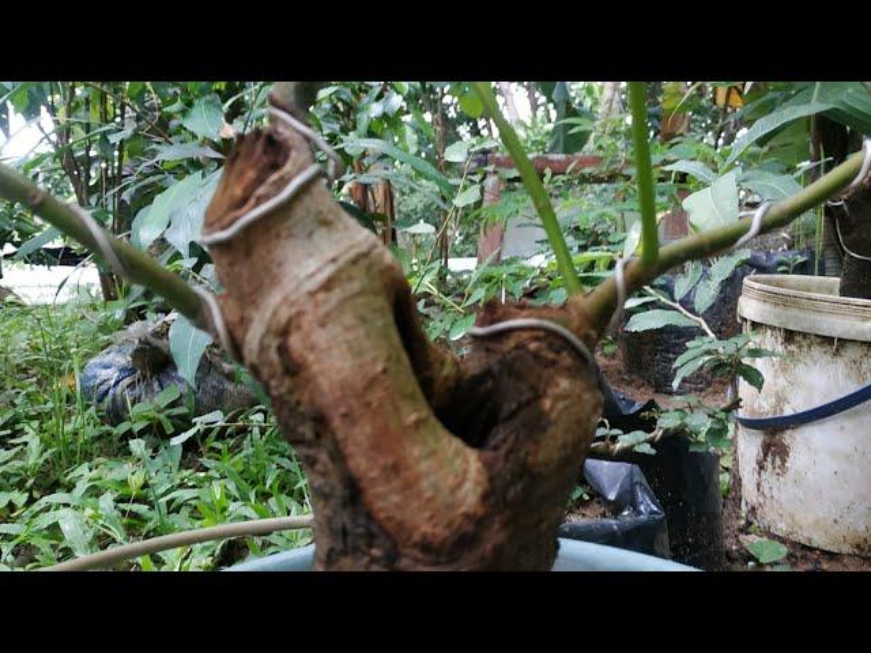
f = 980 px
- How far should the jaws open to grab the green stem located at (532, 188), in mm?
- about 9 mm
